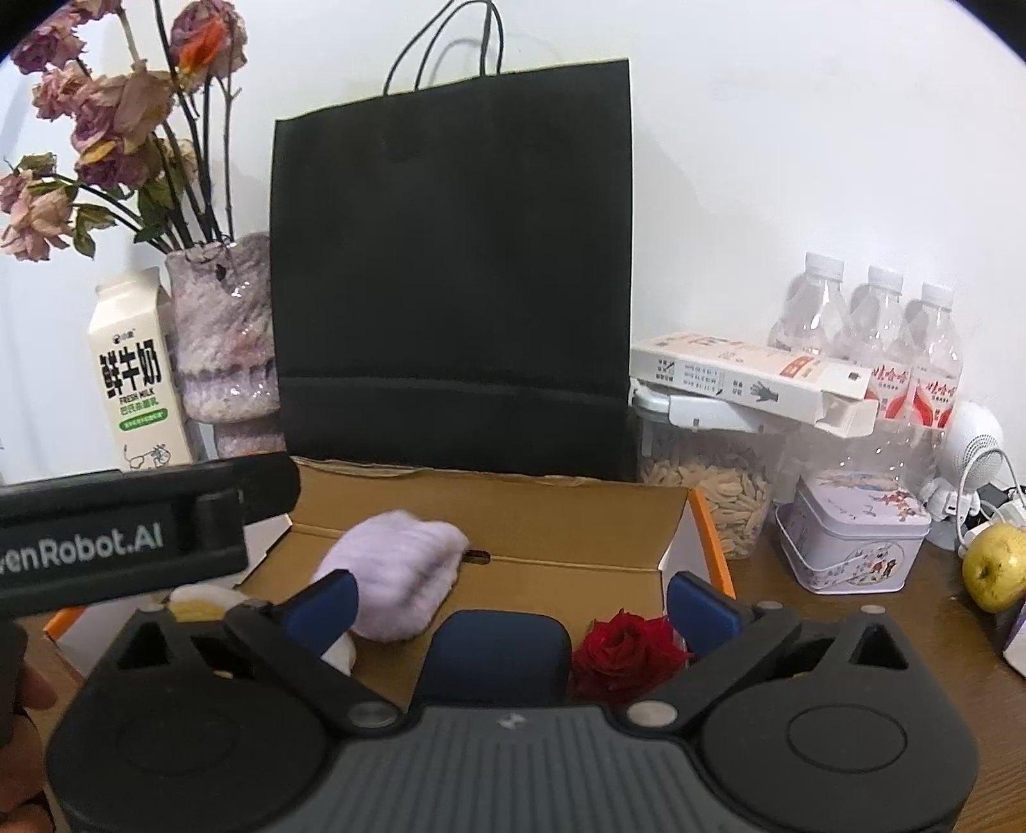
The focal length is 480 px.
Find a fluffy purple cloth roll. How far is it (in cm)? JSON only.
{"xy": [398, 577], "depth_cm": 24.3}
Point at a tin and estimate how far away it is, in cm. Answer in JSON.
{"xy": [853, 538], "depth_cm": 25.5}
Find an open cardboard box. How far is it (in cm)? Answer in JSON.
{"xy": [577, 532], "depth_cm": 30.6}
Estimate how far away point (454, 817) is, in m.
0.038
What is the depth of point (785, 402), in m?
0.231
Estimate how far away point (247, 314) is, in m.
0.305
